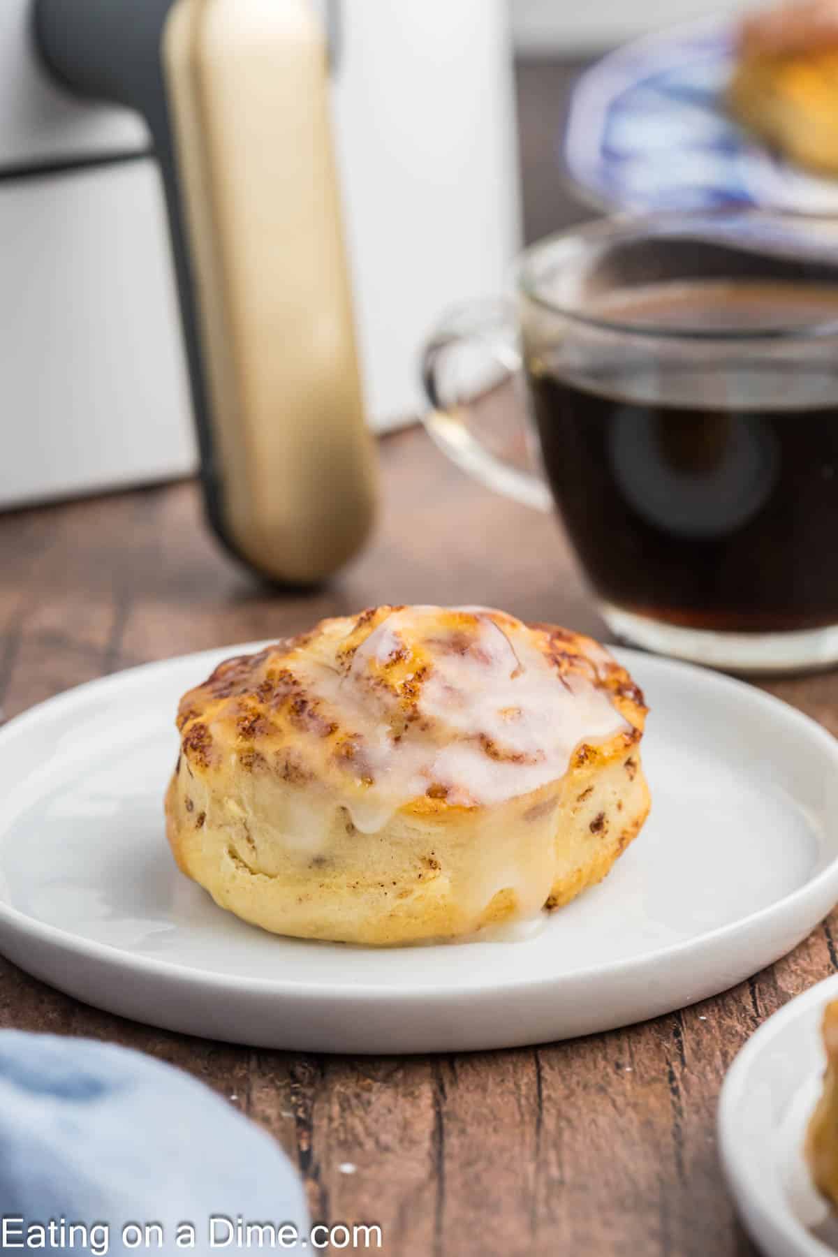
Before the grasp: does the glass mug handle at (455,411) fit within a 0.0089 m grip aperture? No.
